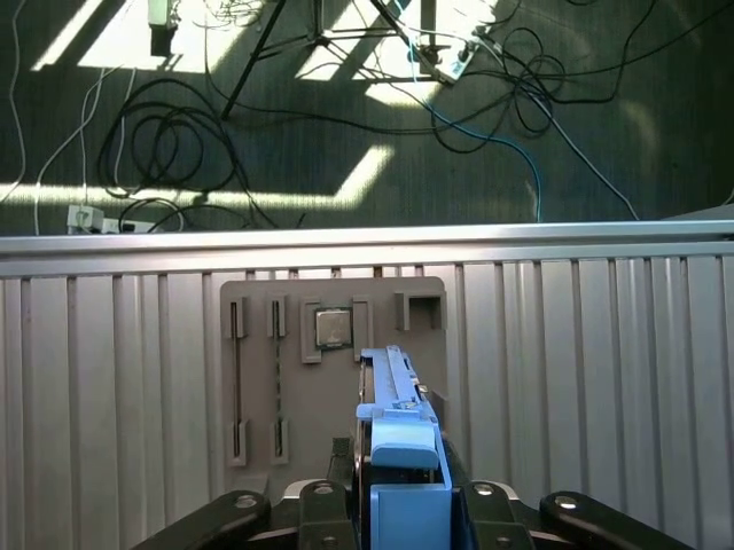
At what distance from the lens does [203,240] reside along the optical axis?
0.419m

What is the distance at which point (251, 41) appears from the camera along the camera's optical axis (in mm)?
1262

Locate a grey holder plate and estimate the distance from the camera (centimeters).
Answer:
(258,378), 40.8 centimeters

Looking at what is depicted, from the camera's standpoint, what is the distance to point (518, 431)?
1.452 ft

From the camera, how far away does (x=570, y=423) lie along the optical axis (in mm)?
448

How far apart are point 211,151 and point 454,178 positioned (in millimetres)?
688

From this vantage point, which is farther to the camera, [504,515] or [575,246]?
[575,246]

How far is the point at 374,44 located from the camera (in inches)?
50.94

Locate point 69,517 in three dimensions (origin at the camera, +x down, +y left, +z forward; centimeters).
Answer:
(21.1, 26.6, 40.1)

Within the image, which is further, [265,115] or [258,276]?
[265,115]

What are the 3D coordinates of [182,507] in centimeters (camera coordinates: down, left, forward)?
(20.6, 16.8, 41.0)

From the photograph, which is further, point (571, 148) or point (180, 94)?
point (571, 148)

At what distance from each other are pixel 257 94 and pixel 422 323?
3.502 feet

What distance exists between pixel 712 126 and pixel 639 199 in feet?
1.108

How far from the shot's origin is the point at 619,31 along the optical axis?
4.480 feet

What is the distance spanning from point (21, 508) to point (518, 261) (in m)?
0.510

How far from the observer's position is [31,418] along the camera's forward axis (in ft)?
1.316

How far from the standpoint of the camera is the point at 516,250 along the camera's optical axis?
1.471ft

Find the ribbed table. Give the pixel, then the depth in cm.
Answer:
(574, 378), 45.0 cm
